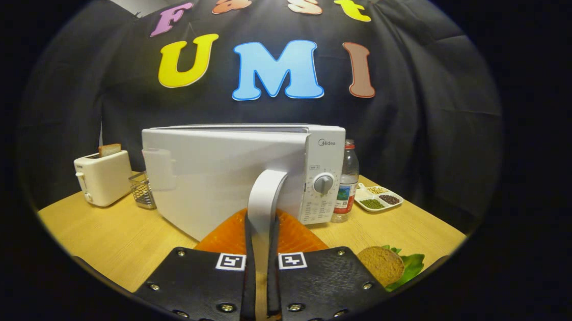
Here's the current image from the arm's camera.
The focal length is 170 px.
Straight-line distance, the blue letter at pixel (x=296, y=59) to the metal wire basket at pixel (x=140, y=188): 725mm.
